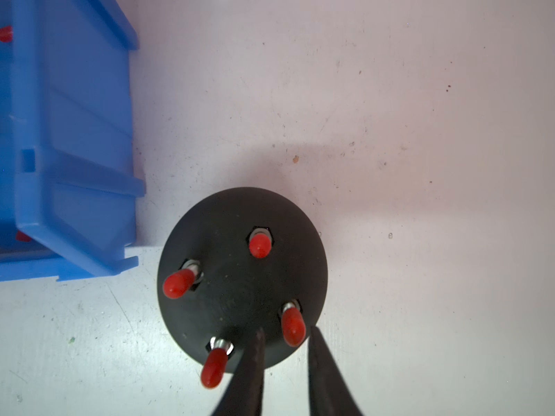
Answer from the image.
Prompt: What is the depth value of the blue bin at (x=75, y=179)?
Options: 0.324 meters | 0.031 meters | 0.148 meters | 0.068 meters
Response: 0.148 meters

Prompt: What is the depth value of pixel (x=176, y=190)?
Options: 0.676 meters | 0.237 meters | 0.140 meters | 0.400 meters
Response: 0.237 meters

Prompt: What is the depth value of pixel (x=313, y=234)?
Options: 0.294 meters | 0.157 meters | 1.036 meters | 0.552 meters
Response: 0.157 meters

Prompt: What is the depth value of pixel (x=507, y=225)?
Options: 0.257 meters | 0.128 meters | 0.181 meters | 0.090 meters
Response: 0.257 meters

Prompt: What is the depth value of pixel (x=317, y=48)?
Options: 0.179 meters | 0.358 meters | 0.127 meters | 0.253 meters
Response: 0.253 meters

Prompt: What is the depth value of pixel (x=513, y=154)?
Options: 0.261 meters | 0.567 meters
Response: 0.261 meters

